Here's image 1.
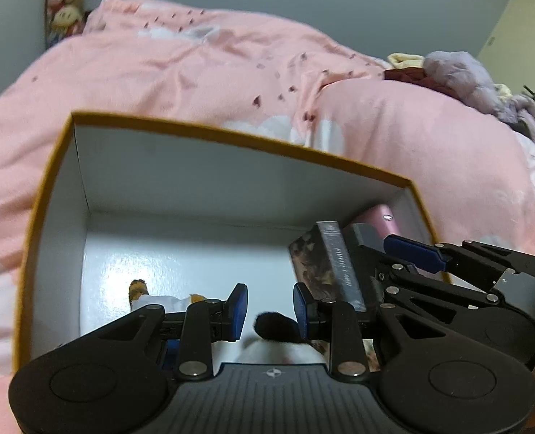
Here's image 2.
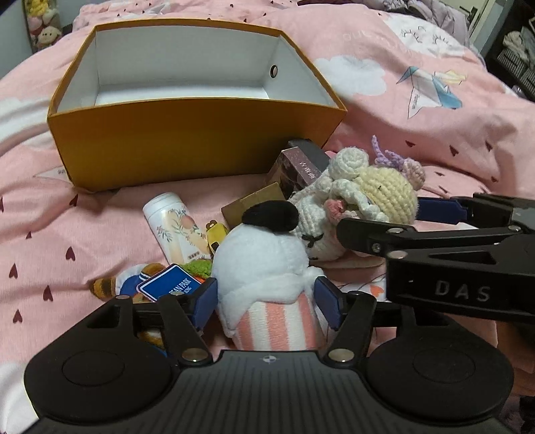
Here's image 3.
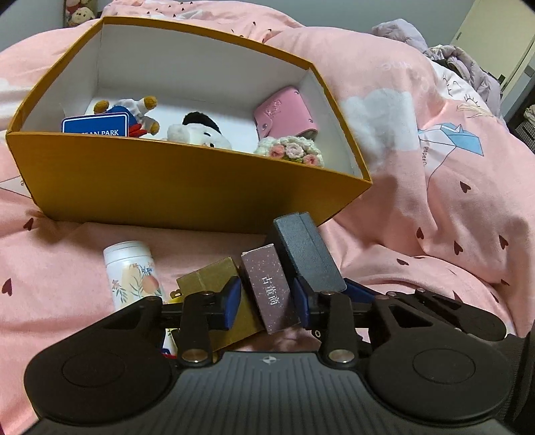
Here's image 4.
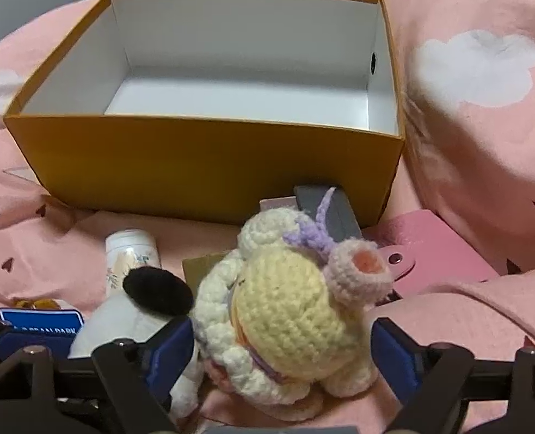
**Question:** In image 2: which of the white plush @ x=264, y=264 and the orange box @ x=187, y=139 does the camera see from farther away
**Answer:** orange box

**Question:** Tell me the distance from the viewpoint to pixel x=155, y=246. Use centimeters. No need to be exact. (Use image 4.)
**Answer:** 32

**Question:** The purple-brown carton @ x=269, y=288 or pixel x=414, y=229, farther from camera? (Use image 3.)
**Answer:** pixel x=414, y=229

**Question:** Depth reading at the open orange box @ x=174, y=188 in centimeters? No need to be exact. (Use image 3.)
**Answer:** 17

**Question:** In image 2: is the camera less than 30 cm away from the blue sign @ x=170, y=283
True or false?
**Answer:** true

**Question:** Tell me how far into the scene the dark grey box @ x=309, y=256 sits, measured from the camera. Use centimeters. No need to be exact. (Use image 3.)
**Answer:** 18

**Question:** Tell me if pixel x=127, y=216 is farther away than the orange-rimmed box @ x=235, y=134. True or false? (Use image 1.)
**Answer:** true

